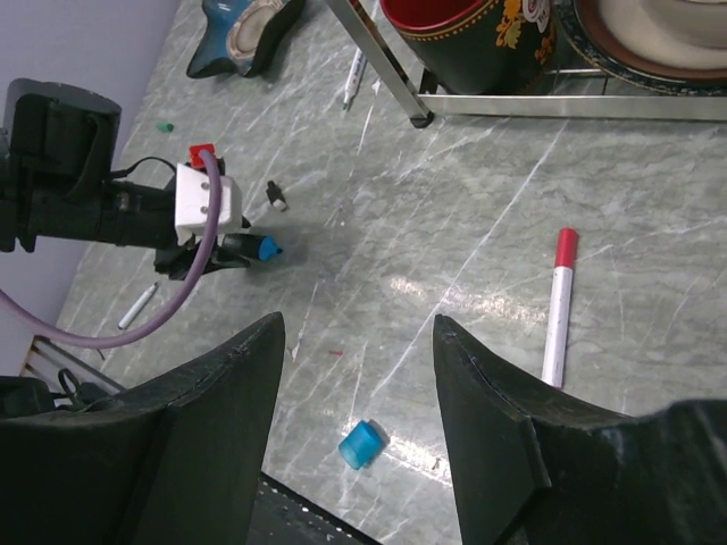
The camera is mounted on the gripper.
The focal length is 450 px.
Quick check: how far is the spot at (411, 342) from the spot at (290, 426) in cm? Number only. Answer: 14.8
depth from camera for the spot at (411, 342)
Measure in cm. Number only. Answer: 38.3
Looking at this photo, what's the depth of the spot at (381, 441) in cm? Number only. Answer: 36.8
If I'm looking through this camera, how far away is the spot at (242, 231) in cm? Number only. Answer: 53.5
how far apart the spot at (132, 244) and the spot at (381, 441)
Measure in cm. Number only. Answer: 27.7
